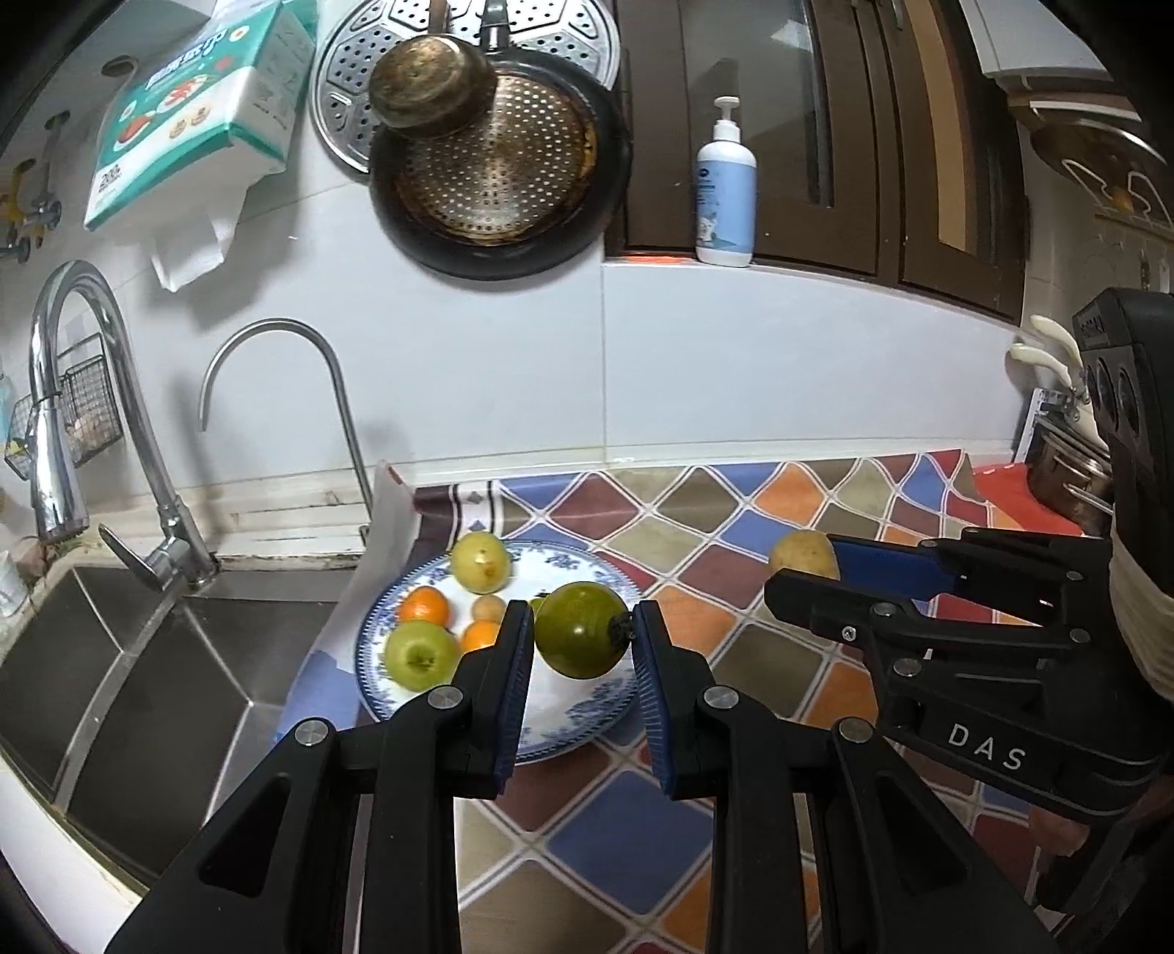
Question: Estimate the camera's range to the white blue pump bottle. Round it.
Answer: 0.33 m.

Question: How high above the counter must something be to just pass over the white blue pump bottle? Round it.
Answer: 0.38 m.

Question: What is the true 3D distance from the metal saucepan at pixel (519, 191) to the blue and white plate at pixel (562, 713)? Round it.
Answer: 0.38 m.

